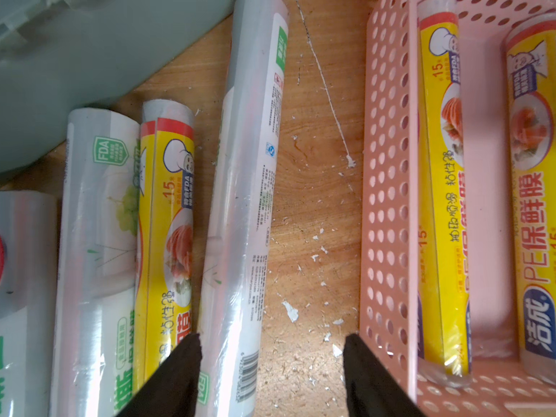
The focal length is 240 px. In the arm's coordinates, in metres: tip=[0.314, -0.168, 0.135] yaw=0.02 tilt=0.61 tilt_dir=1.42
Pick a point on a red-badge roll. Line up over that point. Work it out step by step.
Red-badge roll: at (2, 298)
Going straight down, the gripper lands at: (254, 300)
Error right in the image ≈ -0.161 m
Error up in the image ≈ 0.005 m
Image right, in the arm's axes = (cos(yaw), sin(yaw)) = (cos(0.02), sin(0.02)) = (1.000, 0.020)
Image up, in the arm's axes = (-sin(yaw), cos(yaw)) = (-0.020, 1.000)
Move = error right × image right + error up × image up = -0.161 × (1.000, 0.020) + 0.005 × (-0.020, 1.000) = (-0.161, 0.002) m
Target = tip + move = (0.314, -0.168) + (-0.161, 0.002) = (0.153, -0.166) m
Length of the move = √((-0.161)² + 0.002²) = 0.161 m
Lined up to begin with (within 0.02 m)? 0.161 ≥ 0.02, so no
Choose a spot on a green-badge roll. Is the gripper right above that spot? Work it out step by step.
Green-badge roll: at (95, 242)
Going straight down, the gripper lands at: (254, 300)
Error right in the image ≈ -0.107 m
Error up in the image ≈ 0.038 m
Image right, in the arm's axes = (cos(yaw), sin(yaw)) = (cos(0.02), sin(0.02)) = (1.000, 0.020)
Image up, in the arm's axes = (-sin(yaw), cos(yaw)) = (-0.020, 1.000)
Move = error right × image right + error up × image up = -0.107 × (1.000, 0.020) + 0.038 × (-0.020, 1.000) = (-0.108, 0.036) m
Target = tip + move = (0.314, -0.168) + (-0.108, 0.036) = (0.206, -0.132) m
Length of the move = √((-0.108)² + 0.036²) = 0.114 m
Lined up (within 0.02 m)? 0.114 ≥ 0.02, so no
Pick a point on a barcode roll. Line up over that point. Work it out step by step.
Barcode roll: at (241, 208)
Going straight down, the gripper lands at: (254, 300)
Error right in the image ≈ -0.011 m
Error up in the image ≈ 0.060 m
Image right, in the arm's axes = (cos(yaw), sin(yaw)) = (cos(0.02), sin(0.02)) = (1.000, 0.020)
Image up, in the arm's axes = (-sin(yaw), cos(yaw)) = (-0.020, 1.000)
Move = error right × image right + error up × image up = -0.011 × (1.000, 0.020) + 0.060 × (-0.020, 1.000) = (-0.012, 0.060) m
Target = tip + move = (0.314, -0.168) + (-0.012, 0.060) = (0.302, -0.108) m
Length of the move = √((-0.012)² + 0.060²) = 0.061 m
Lined up to begin with (within 0.02 m)? 0.061 ≥ 0.02, so no
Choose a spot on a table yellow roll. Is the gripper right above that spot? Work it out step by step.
Table yellow roll: at (166, 231)
Going straight down, the gripper lands at: (254, 300)
Error right in the image ≈ -0.064 m
Error up in the image ≈ 0.045 m
Image right, in the arm's axes = (cos(yaw), sin(yaw)) = (cos(0.02), sin(0.02)) = (1.000, 0.020)
Image up, in the arm's axes = (-sin(yaw), cos(yaw)) = (-0.020, 1.000)
Move = error right × image right + error up × image up = -0.064 × (1.000, 0.020) + 0.045 × (-0.020, 1.000) = (-0.065, 0.044) m
Target = tip + move = (0.314, -0.168) + (-0.065, 0.044) = (0.249, -0.124) m
Length of the move = √((-0.065)² + 0.044²) = 0.078 m
Lined up (within 0.02 m)? 0.078 ≥ 0.02, so no
